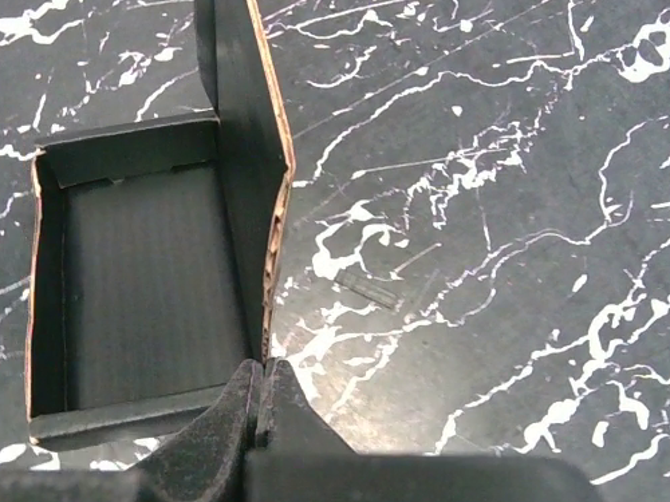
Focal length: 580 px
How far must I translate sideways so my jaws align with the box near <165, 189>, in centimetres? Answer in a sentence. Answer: The arm's lateral step to align the jaws with the box near <165, 189> is 4.9 centimetres left.
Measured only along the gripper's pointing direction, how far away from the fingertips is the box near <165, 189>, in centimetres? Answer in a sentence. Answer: Along the tool axis, the box near <165, 189> sits beyond the tool tip by 12.8 centimetres.
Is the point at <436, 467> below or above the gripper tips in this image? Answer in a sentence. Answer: The point at <436, 467> appears below the gripper tips in the image.
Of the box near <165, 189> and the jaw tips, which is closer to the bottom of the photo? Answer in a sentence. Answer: The jaw tips are closer to the bottom edge than the box near <165, 189>.
